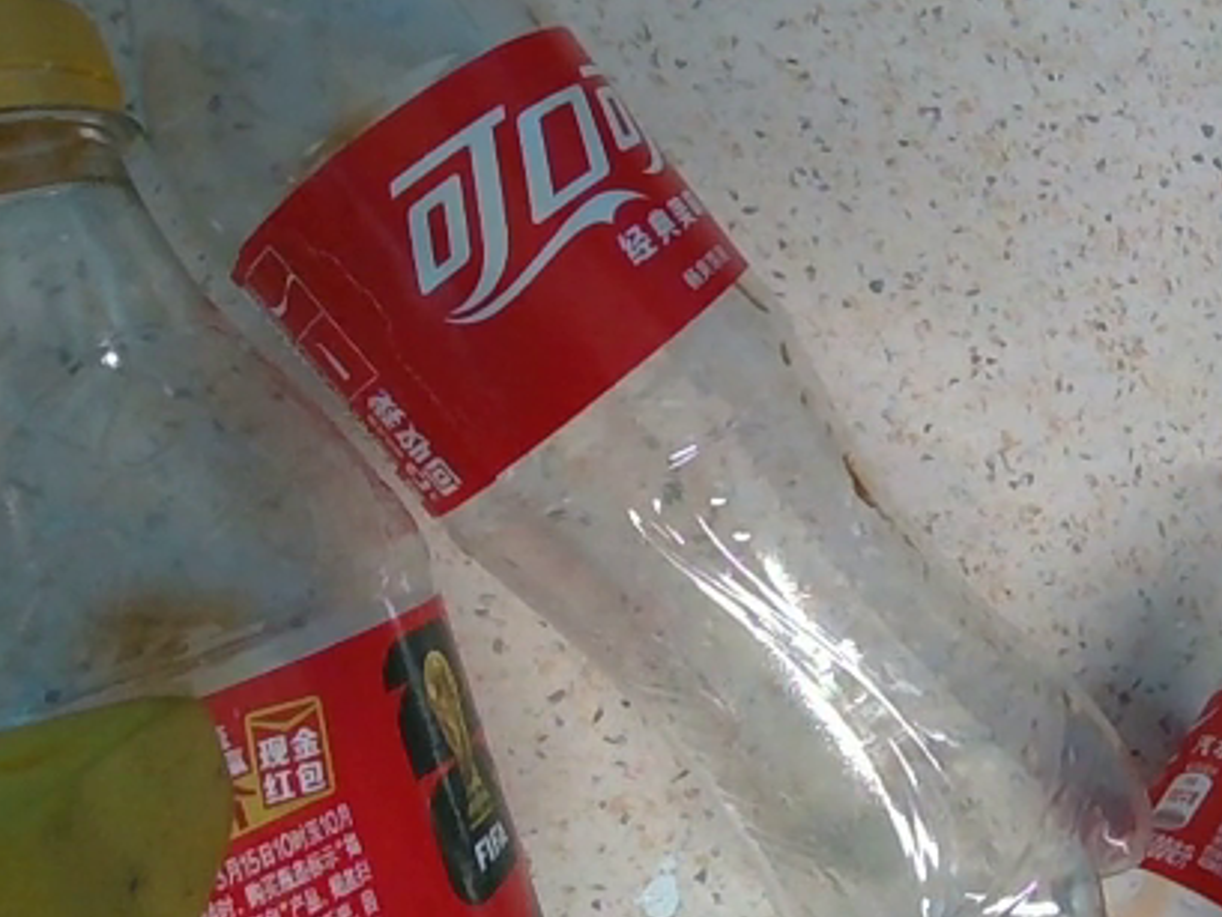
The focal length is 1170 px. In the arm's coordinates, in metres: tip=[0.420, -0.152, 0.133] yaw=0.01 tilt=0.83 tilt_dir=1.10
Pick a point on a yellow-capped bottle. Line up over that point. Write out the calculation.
Yellow-capped bottle: at (7, 377)
Going straight down, the gripper lands at: (481, 690)
Error right in the image ≈ -0.069 m
Error up in the image ≈ 0.039 m
Image right, in the arm's axes = (cos(yaw), sin(yaw)) = (cos(0.01), sin(0.01)) = (1.000, 0.010)
Image up, in the arm's axes = (-sin(yaw), cos(yaw)) = (-0.010, 1.000)
Move = error right * image right + error up * image up = -0.069 * (1.000, 0.010) + 0.039 * (-0.010, 1.000) = (-0.069, 0.038) m
Goal = tip + move = (0.420, -0.152) + (-0.069, 0.038) = (0.351, -0.114) m
Length of the move = sqrt((-0.069)^2 + 0.038^2) = 0.079 m
Lined up already (within 0.02 m)? 0.079 >= 0.02, so no
